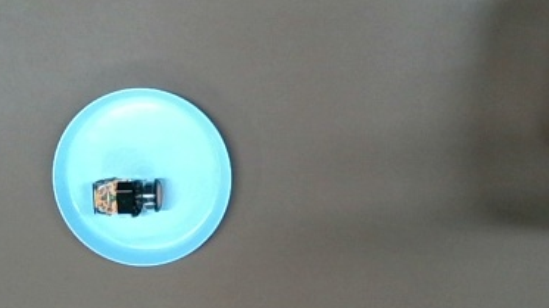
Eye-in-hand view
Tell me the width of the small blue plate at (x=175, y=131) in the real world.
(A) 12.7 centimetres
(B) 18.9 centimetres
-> B
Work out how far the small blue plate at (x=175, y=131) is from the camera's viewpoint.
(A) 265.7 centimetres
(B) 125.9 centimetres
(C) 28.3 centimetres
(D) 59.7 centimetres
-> D
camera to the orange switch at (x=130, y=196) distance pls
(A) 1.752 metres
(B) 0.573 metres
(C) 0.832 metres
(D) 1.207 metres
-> B
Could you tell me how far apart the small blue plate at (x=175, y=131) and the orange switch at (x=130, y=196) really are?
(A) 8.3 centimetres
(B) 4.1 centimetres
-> A
